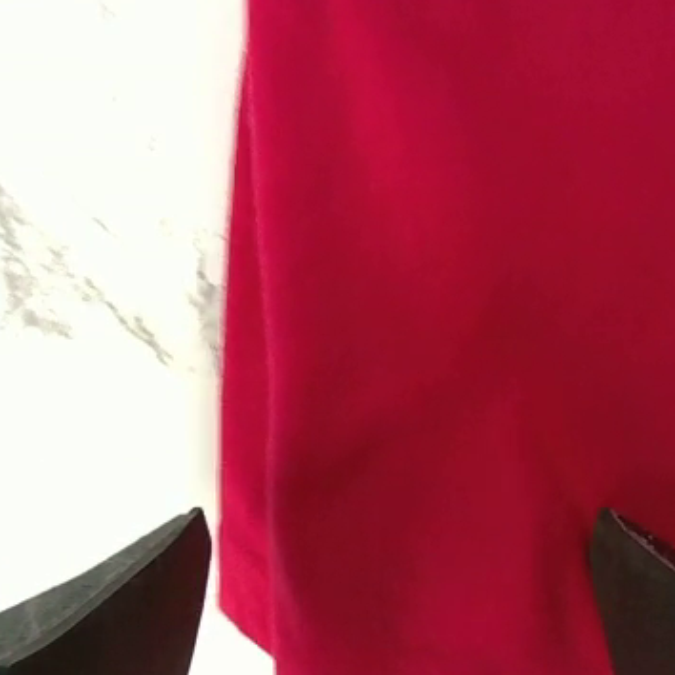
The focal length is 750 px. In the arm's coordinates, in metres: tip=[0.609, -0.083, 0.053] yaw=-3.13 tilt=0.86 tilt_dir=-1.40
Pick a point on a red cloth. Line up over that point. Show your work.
Red cloth: pixel (653, 248)
Going straight down, the gripper lands at: (406, 529)
Error right in the image ≈ 0.051 m
Error up in the image ≈ 0.057 m
Image right, in the arm's axes = (cos(yaw), sin(yaw)) = (cos(-3.13), sin(-3.13)) = (-1.000, -0.012)
Image up, in the arm's axes = (-sin(yaw), cos(yaw)) = (0.012, -1.000)
Move = error right × image right + error up × image up = 0.051 × (-1.000, -0.012) + 0.057 × (0.012, -1.000) = (-0.050, -0.058) m
Target = tip + move = (0.609, -0.083) + (-0.050, -0.058) = (0.559, -0.141) m
Length of the move = √((-0.050)² + (-0.058)²) = 0.077 m
Lined up already (within 0.02 m)? 0.077 ≥ 0.02, so no
